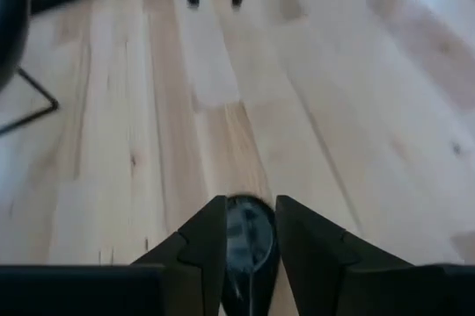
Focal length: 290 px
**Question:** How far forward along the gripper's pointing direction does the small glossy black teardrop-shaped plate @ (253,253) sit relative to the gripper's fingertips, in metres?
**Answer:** ~0.050 m

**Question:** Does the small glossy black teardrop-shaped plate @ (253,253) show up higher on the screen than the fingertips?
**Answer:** no

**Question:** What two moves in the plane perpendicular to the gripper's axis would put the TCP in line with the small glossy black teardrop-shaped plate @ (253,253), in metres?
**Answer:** 0.006 m right; 0.059 m down

